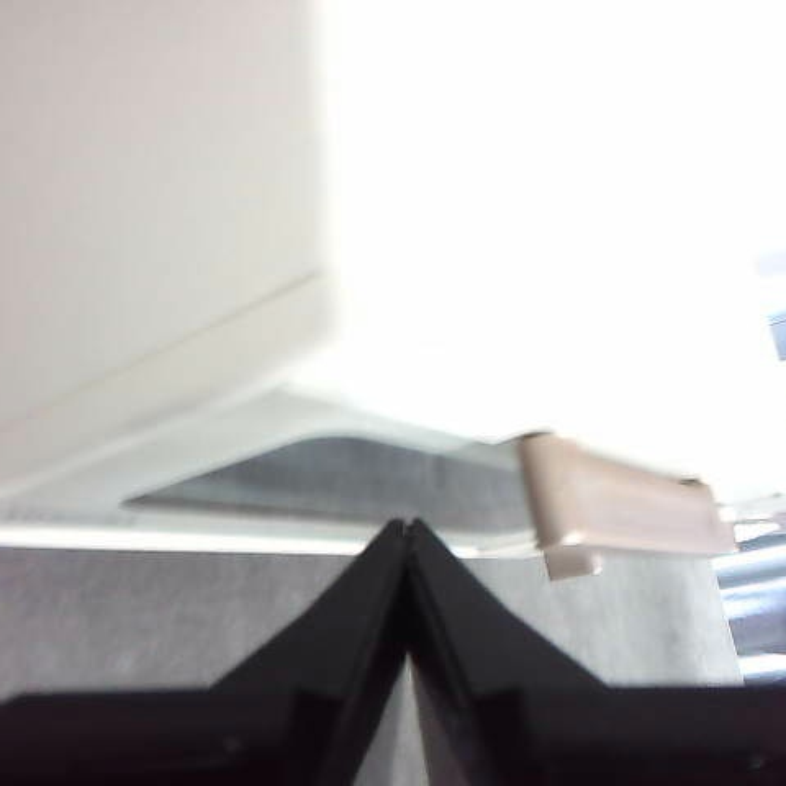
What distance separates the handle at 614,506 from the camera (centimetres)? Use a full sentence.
The camera sees the handle at 614,506 at a depth of 19.3 cm.
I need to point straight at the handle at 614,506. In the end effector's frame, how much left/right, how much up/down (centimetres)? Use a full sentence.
The sideways and vertical offset from the gripper's axis to the handle at 614,506 is 5.3 cm to the right and 2.4 cm down.
